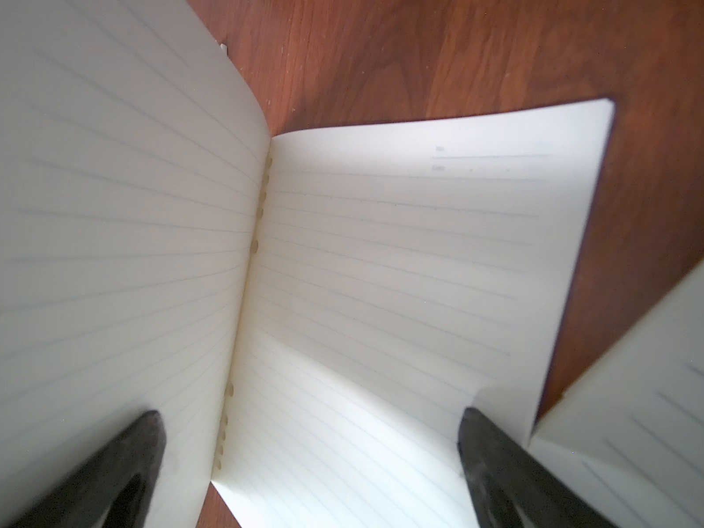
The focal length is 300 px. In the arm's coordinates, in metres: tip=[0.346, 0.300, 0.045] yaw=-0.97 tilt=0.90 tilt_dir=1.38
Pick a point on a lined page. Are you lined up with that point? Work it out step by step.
Lined page: at (643, 438)
Spot straight below the gripper: (372, 401)
Gap right in the image ≈ 0.076 m
Gap up in the image ≈ 0.008 m (as if seen from straight overhead; perspective puts the point's pixel below the landing spot)
Image right, in the arm's axes = (cos(yaw), sin(yaw)) = (cos(-0.97), sin(-0.97)) = (0.565, -0.825)
Image up, in the arm's axes = (-sin(yaw), cos(yaw)) = (0.825, 0.565)
Move = gap right × image right + gap up × image up = 0.076 × (0.565, -0.825) + 0.008 × (0.825, 0.565) = (0.050, -0.058) m
Goal = tip + move = (0.346, 0.300) + (0.050, -0.058) = (0.396, 0.242) m
Length of the move = √(0.050² + (-0.058)²) = 0.077 m
Lined up (within 0.02 m)? 0.077 ≥ 0.02, so no
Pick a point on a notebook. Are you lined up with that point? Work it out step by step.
Notebook: at (308, 288)
Spot straight below the gripper: (372, 401)
Gap right in the image ≈ -0.035 m
Gap up in the image ≈ 0.043 m
Image right, in the arm's axes = (cos(yaw), sin(yaw)) = (cos(-0.97), sin(-0.97)) = (0.565, -0.825)
Image up, in the arm's axes = (-sin(yaw), cos(yaw)) = (0.825, 0.565)
Move = gap right × image right + gap up × image up = -0.035 × (0.565, -0.825) + 0.043 × (0.825, 0.565) = (0.016, 0.053) m
Goal = tip + move = (0.346, 0.300) + (0.016, 0.053) = (0.362, 0.353) m
Length of the move = √(0.016² + 0.053²) = 0.055 m
Lined up (within 0.02 m)? 0.055 ≥ 0.02, so no
